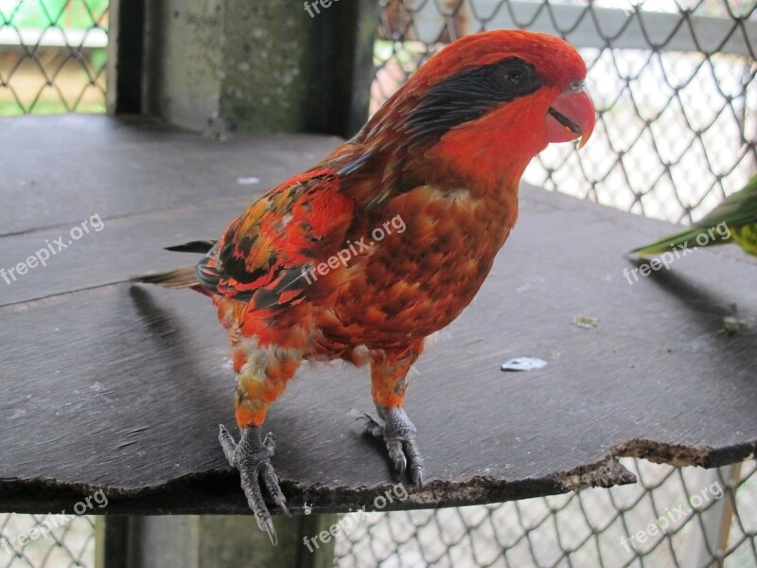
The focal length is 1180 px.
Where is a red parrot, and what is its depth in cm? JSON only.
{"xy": [383, 235], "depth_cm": 38.9}
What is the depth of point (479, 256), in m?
0.40
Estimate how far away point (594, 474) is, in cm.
43.3
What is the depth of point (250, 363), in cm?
41.7
